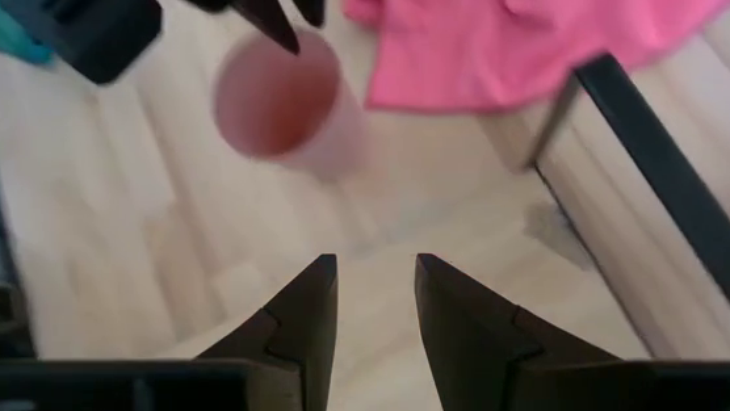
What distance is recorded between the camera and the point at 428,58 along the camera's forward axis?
322 mm

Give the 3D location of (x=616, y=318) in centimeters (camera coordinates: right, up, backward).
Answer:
(13.6, -6.1, -23.7)

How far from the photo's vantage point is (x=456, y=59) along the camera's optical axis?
12.34 inches

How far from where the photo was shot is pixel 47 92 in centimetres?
42.8

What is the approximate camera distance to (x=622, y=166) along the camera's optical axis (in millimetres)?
288

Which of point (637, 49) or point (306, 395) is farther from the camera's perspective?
point (637, 49)

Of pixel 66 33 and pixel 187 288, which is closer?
pixel 66 33

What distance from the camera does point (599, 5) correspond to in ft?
0.92

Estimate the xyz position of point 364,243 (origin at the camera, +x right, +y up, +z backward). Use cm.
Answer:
(-0.1, -2.9, -32.3)

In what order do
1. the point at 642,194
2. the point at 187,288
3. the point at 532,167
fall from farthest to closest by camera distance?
the point at 187,288, the point at 642,194, the point at 532,167

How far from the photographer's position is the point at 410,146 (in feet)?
1.06

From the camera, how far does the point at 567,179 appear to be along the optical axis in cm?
29.5

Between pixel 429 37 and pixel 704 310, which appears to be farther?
pixel 429 37

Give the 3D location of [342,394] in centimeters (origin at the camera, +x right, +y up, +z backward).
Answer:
(-1.5, -11.7, -26.5)

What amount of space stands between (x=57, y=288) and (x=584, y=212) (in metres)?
0.46

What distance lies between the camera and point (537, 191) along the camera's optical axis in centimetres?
25.6

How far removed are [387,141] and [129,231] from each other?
0.822 feet

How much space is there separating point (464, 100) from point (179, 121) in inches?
9.95

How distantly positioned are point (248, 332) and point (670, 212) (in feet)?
0.36

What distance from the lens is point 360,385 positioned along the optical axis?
263mm

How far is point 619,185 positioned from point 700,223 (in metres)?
0.19

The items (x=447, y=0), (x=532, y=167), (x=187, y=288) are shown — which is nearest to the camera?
(x=532, y=167)

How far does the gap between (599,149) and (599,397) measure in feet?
0.94
